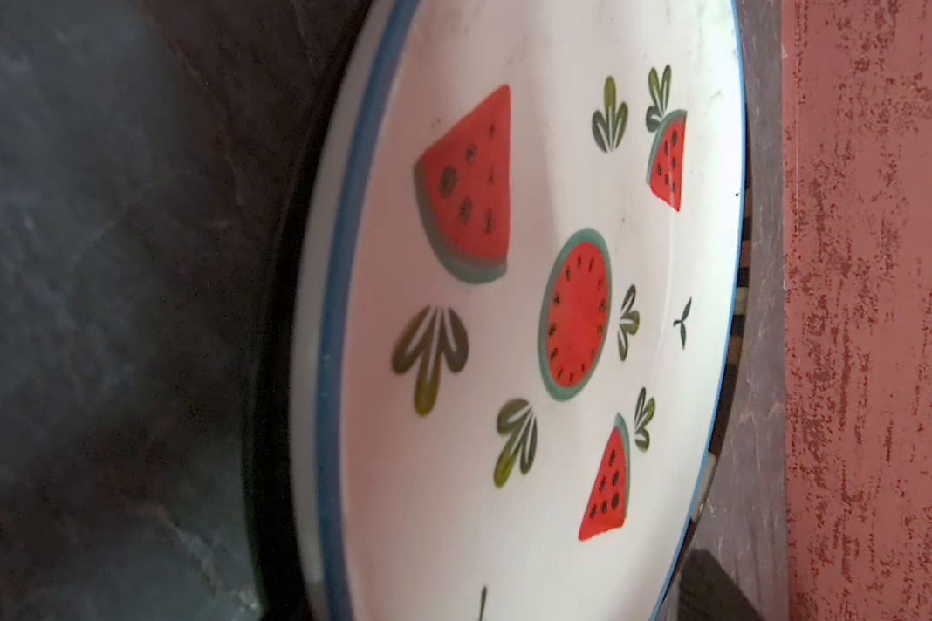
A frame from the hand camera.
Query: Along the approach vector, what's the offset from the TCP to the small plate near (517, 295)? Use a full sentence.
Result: Only counting the approach direction, the small plate near (517, 295) is forward of the fingertip plane by 5.8 cm.
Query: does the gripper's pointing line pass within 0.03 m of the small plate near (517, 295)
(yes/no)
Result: yes
